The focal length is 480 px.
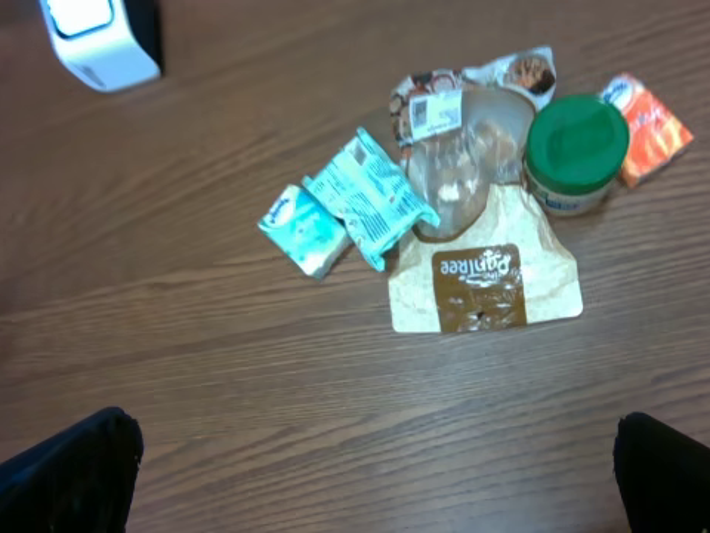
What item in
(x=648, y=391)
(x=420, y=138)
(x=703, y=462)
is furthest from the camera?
(x=420, y=138)

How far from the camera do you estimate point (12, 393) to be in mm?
531

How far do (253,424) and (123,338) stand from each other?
0.169 m

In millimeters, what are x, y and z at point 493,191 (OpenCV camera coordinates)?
(106, -57, 362)

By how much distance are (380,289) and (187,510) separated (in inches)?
10.55

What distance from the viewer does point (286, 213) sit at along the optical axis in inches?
16.96

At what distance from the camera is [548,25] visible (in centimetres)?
41.3

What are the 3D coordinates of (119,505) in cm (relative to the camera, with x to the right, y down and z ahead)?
(-4.5, 4.5, 9.4)

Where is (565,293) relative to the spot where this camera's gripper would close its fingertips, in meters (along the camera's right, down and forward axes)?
(0.153, -0.014, 0.258)

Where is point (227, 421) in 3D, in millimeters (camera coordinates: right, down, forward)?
(-116, 141, 447)

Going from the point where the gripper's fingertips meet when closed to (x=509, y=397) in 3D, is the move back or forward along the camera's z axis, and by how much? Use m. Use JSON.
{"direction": "forward", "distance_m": 0.278}

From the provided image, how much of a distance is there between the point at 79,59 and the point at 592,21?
0.499 m

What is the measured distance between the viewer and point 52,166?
56.9 centimetres

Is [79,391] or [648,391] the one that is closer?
[648,391]

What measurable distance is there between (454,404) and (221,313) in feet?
0.768

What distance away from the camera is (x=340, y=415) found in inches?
16.34

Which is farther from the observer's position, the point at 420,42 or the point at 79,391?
the point at 79,391

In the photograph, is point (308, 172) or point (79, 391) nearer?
point (308, 172)

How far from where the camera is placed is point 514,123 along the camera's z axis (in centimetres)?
36.4

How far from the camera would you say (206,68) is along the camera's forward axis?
0.523 meters

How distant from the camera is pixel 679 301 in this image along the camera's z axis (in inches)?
13.57

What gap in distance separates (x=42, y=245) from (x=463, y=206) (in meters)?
0.467

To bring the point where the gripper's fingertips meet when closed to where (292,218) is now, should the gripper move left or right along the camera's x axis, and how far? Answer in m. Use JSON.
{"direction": "left", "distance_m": 0.060}

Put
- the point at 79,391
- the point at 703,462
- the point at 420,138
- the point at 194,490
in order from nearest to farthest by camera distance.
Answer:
the point at 703,462, the point at 420,138, the point at 194,490, the point at 79,391

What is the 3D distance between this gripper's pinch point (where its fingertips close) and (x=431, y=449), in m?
0.318

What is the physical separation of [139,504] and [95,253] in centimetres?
25.6

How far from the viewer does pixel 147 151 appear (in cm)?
52.9
